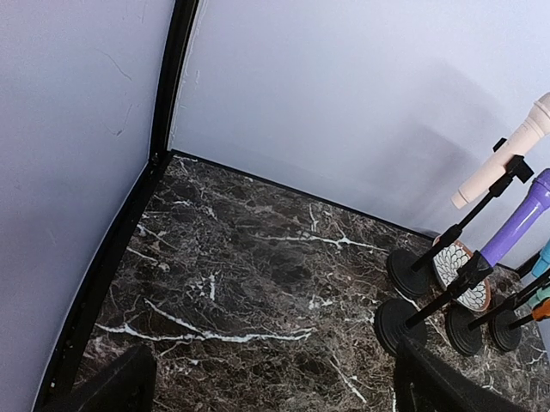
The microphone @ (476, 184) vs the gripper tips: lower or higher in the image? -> Higher
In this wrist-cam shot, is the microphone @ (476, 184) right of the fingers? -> Yep
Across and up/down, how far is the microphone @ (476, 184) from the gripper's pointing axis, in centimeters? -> 30.0cm to the right and 2.6cm down
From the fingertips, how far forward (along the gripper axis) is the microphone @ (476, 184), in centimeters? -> 27.8cm
